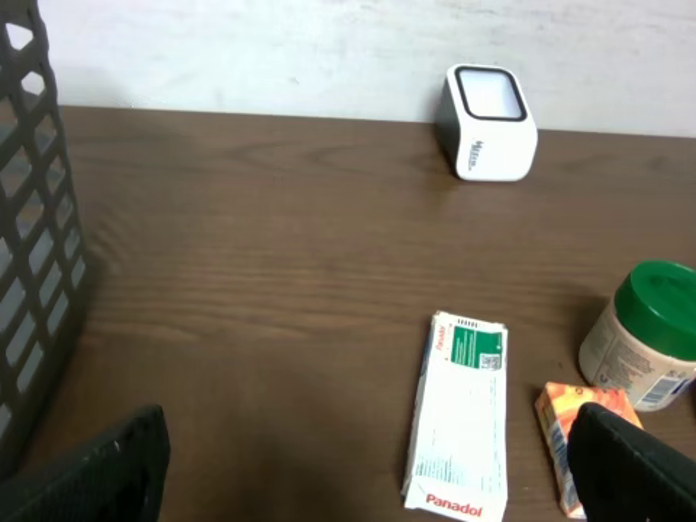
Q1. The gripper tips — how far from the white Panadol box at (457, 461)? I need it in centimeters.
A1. roughly 18.4 cm

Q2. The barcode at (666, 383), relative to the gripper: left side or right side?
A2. The barcode at (666, 383)? right.

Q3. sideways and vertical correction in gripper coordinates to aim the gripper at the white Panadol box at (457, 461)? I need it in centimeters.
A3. It's 4.9 cm right and 13.8 cm down.

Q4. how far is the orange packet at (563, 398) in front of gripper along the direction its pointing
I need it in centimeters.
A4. 15.1 cm more.

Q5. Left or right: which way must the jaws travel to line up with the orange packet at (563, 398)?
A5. The orange packet at (563, 398)? right.

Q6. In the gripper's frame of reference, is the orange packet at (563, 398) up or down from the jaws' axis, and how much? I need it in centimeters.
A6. Move 12.9 cm down.

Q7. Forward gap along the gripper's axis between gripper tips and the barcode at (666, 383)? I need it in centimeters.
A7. Around 15.6 cm to go.

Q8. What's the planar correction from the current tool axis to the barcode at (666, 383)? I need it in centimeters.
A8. It's 18.4 cm right and 12.2 cm down in the gripper's frame.

